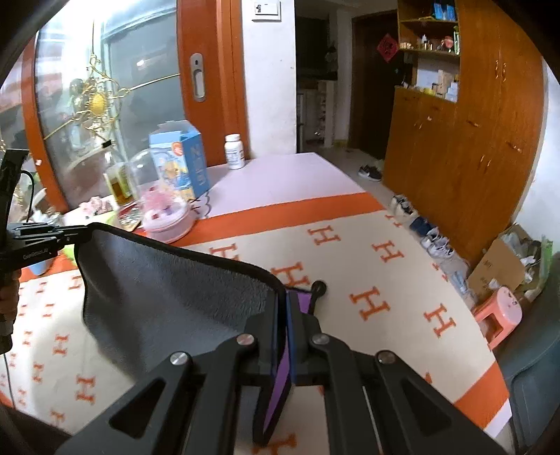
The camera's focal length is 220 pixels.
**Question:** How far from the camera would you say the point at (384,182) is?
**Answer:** About 2008 mm

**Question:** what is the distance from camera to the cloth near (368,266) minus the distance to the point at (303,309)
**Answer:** About 60 mm

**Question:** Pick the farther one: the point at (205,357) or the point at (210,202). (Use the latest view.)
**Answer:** The point at (210,202)

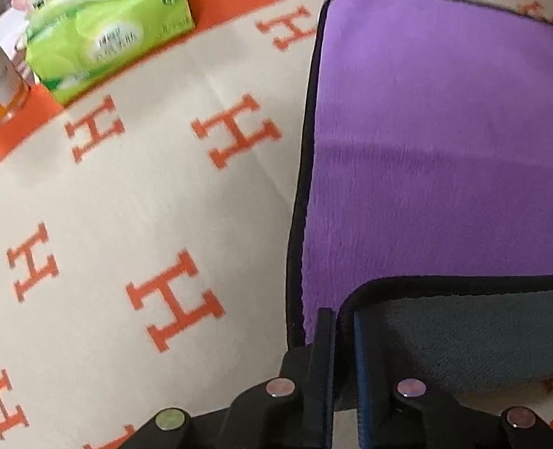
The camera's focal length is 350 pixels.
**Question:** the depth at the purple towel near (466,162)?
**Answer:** About 198 mm

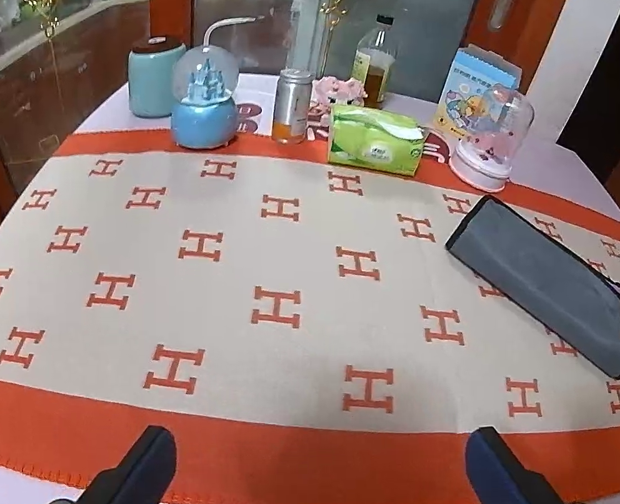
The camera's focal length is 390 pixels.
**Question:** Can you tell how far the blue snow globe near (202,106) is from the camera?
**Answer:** About 513 mm

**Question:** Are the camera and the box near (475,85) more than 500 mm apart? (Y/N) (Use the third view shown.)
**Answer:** Y

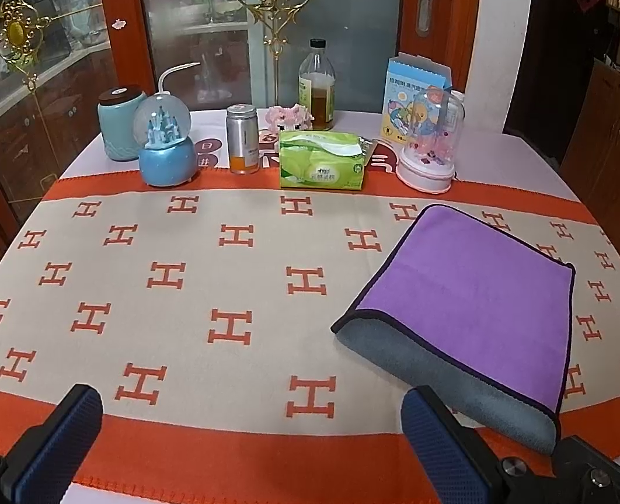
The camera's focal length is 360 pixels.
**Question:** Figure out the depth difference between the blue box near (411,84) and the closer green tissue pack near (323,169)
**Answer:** About 101 mm

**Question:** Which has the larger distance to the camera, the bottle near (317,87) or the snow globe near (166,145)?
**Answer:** The bottle

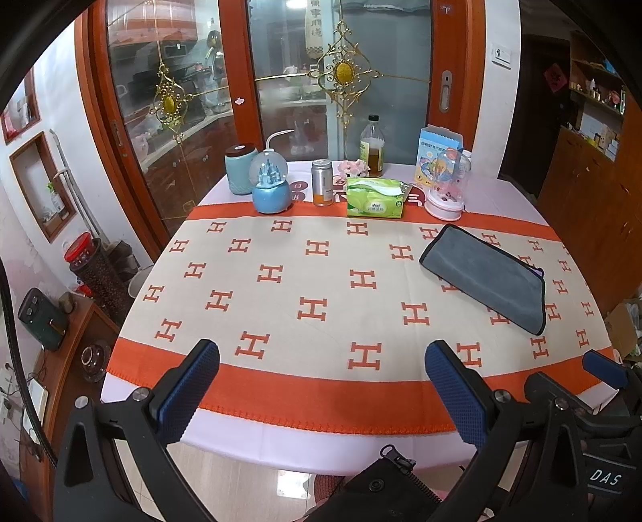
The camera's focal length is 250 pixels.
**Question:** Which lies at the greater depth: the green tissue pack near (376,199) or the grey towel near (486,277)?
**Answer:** The green tissue pack

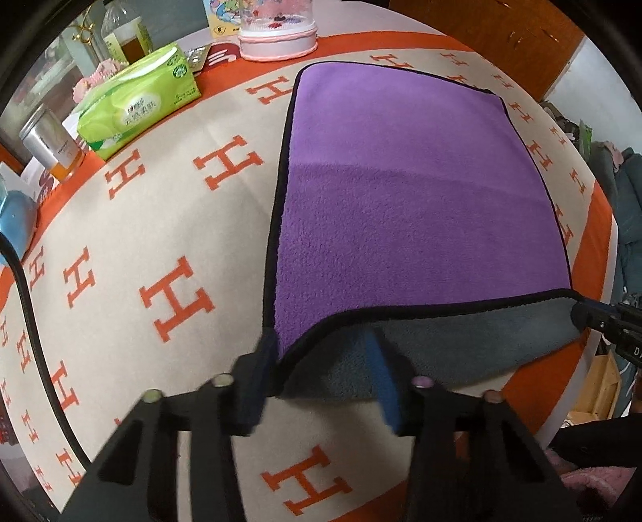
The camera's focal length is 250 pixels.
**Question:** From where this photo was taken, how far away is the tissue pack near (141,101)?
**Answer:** About 147 mm

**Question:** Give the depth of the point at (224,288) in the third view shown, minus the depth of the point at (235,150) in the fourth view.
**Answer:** -198 mm

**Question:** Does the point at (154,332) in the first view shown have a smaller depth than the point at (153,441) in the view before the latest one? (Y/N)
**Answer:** N

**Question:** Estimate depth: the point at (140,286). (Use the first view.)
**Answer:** About 171 mm

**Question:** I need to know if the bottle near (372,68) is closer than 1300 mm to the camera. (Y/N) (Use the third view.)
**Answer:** Y

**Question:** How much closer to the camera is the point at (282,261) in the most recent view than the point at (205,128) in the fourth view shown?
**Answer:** 590 mm

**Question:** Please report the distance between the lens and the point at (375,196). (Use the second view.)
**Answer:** About 196 mm

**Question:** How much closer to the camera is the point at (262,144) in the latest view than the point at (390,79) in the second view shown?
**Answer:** 44 mm

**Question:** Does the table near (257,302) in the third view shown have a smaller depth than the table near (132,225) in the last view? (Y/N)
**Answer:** N

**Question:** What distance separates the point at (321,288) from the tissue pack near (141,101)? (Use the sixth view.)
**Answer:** About 246 mm

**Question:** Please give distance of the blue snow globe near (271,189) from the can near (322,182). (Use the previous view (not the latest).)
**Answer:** About 125 mm

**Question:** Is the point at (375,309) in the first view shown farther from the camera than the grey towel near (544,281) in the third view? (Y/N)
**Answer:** N

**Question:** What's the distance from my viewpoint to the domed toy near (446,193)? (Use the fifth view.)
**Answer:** About 545 mm

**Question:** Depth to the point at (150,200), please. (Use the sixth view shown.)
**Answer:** About 163 mm

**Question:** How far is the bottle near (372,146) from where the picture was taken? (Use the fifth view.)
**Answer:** About 656 mm

